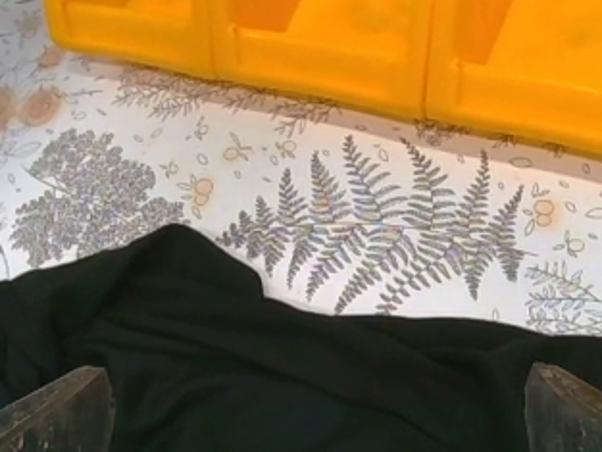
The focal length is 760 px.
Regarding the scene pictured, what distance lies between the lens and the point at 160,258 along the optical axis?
0.377m

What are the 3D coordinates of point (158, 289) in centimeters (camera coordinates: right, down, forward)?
(-7.0, 3.2, 37.1)

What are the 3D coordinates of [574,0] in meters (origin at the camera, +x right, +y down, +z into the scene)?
(0.140, -0.115, 0.393)

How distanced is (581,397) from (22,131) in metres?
0.439

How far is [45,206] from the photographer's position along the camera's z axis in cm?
45.5

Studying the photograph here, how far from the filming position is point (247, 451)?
33.1 centimetres

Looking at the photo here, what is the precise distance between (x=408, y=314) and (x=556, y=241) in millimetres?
76

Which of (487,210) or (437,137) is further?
(437,137)

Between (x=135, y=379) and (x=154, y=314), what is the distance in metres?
0.033

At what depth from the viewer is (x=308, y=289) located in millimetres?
375

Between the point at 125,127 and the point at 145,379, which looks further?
the point at 125,127

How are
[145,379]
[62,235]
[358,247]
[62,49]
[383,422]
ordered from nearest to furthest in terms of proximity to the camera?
1. [383,422]
2. [145,379]
3. [358,247]
4. [62,235]
5. [62,49]

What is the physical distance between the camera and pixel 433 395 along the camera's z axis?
30.1 centimetres

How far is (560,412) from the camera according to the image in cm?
12.4

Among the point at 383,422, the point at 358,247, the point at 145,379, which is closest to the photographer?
the point at 383,422

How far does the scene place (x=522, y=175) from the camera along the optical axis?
1.194 feet

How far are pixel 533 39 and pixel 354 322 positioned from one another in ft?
0.578

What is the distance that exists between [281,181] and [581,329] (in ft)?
0.562

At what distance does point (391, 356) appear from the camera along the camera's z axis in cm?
31.3

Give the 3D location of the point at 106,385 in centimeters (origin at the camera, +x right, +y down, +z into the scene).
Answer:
(-3.8, 3.1, 14.8)

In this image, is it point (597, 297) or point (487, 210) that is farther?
point (487, 210)

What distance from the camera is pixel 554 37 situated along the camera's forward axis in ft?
1.270

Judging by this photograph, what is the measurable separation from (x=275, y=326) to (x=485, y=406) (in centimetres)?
10.1
